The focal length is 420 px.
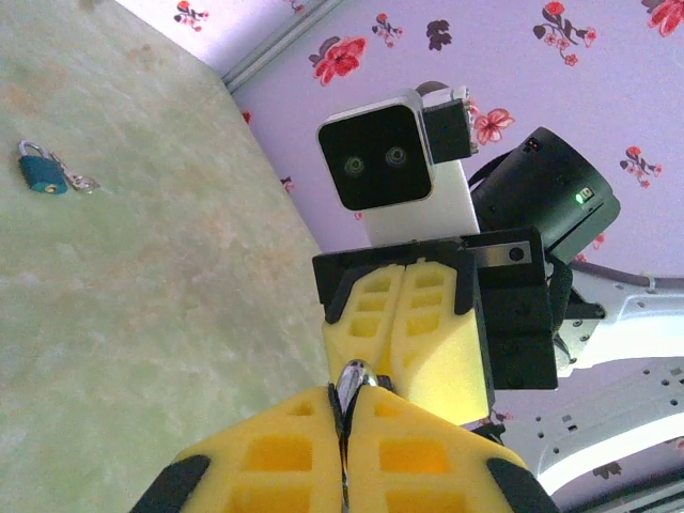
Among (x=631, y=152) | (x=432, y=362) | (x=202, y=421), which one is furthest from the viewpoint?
(x=631, y=152)

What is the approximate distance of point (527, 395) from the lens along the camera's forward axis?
0.724 meters

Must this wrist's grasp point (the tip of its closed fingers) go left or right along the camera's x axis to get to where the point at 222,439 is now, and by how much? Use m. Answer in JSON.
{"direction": "left", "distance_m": 0.021}

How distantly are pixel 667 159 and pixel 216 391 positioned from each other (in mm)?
759

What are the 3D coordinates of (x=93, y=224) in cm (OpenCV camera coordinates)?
(-19.3, -2.4, 32.3)

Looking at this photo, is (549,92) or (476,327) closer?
(476,327)

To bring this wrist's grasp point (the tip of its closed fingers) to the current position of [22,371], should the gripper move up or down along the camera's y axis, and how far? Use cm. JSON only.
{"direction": "down", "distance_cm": 3.1}

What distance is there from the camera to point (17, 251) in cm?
25.6

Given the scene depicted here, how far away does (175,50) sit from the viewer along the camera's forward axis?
0.703 meters

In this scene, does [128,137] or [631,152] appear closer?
[128,137]

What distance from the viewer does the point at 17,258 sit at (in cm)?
25.4

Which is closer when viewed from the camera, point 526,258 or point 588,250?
point 526,258

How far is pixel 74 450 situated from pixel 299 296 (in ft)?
1.227

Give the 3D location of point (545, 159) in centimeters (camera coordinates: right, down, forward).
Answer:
(11.4, -5.4, 23.4)

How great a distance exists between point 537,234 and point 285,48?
813mm

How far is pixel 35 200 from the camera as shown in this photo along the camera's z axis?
289mm

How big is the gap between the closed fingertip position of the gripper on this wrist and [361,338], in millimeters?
39

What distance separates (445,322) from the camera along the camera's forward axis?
0.127 m

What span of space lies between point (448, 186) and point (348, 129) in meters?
0.052

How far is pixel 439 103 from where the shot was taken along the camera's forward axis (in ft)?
0.562

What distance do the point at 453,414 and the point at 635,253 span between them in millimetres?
723

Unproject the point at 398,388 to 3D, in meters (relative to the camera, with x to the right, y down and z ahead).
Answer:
(0.015, 0.036, 0.115)

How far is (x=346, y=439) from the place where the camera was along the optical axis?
0.245 feet

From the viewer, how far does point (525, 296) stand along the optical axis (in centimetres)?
17.4

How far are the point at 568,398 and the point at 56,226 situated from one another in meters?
0.741

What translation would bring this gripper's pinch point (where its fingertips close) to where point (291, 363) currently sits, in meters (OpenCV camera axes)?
(-0.057, 0.089, 0.366)

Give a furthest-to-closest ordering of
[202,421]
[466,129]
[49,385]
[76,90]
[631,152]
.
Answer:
[631,152] → [76,90] → [202,421] → [49,385] → [466,129]
